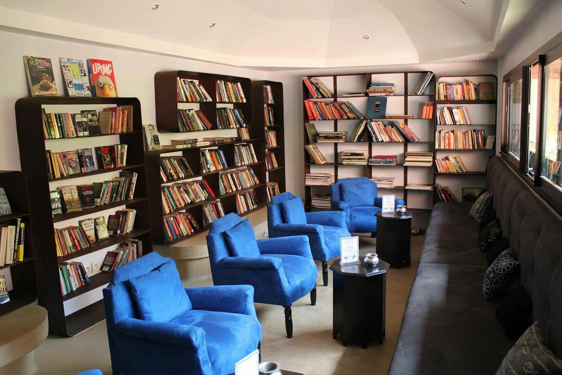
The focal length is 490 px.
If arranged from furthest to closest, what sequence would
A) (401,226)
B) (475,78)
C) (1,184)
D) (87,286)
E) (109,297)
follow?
(475,78) → (401,226) → (87,286) → (1,184) → (109,297)

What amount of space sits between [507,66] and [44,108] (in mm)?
4750

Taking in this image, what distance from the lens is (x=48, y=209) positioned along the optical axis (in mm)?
3545

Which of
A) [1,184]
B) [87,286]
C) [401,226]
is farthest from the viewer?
[401,226]

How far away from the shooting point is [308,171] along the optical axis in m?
7.53

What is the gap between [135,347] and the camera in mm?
2766

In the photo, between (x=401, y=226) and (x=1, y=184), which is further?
(x=401, y=226)

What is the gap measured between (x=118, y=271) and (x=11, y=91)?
5.56ft

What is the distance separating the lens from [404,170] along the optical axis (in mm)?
7023

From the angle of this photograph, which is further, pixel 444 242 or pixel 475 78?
pixel 475 78

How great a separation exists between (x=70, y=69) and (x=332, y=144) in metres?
4.29

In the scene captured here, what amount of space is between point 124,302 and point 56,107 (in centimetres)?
192

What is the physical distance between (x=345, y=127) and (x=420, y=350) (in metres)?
5.19

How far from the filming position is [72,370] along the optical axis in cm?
326

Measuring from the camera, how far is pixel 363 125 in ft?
23.0

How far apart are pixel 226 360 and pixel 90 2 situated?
281 centimetres

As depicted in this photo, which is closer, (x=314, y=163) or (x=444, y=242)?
(x=444, y=242)

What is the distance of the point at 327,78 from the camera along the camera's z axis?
7.25m

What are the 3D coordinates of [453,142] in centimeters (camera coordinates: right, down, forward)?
(231, -61, 657)

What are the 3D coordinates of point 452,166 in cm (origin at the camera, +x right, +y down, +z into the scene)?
(232, -29, 662)

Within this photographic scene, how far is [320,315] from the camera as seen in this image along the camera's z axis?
4043 mm

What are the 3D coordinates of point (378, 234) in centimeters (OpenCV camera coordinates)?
(103, 50, 524)

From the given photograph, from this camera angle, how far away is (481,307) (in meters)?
2.97
